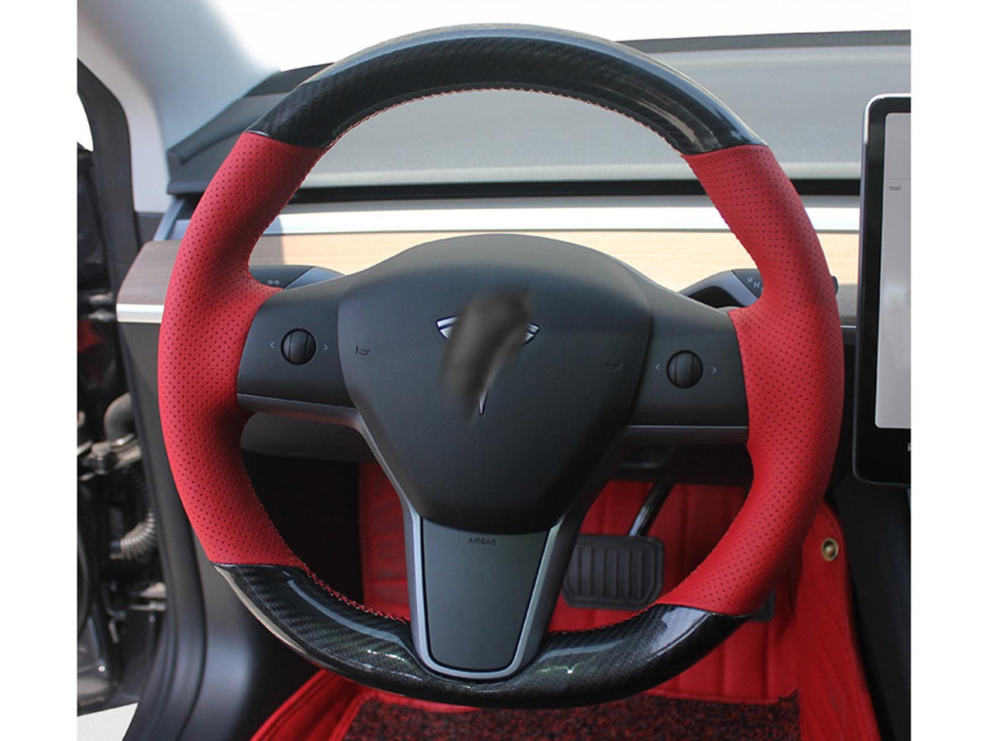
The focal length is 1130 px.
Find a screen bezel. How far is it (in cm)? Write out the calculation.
Location: (874, 439)
Opposite edges: (874, 98), (874, 480)
Apparent size = 480 − 98 = 382 px
Actual size ≈ 23.4 cm
Depth = focal length × actual size / apparent size = 1130 × 23.4 / 382 = 69.2 cm
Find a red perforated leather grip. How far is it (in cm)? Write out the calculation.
Location: (772, 379)
Opposite edges: (752, 608), (769, 150)
Apparent size = √((769 − 752)² + (608 − 150)²) = 458 px
Actual size ≈ 24.3 cm
Depth = focal length × actual size / apparent size = 1130 × 24.3 / 458 = 60.0 cm
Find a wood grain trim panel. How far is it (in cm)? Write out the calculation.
Location: (371, 249)
Opposite edges: (128, 272), (851, 249)
Apparent size = √((851 − 128)² + (272 − 249)²) = 723 px
Actual size ≈ 52.9 cm
Depth = focal length × actual size / apparent size = 1130 × 52.9 / 723 = 82.7 cm
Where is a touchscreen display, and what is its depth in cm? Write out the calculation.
Location: (895, 281)
Opposite edges: (892, 426), (898, 113)
Apparent size = √((898 − 892)² + (426 − 113)²) = 313 px
Actual size ≈ 18.9 cm
Depth = focal length × actual size / apparent size = 1130 × 18.9 / 313 = 68.2 cm
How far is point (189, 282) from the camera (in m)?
0.634
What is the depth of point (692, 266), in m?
0.786
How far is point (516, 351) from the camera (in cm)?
60.8
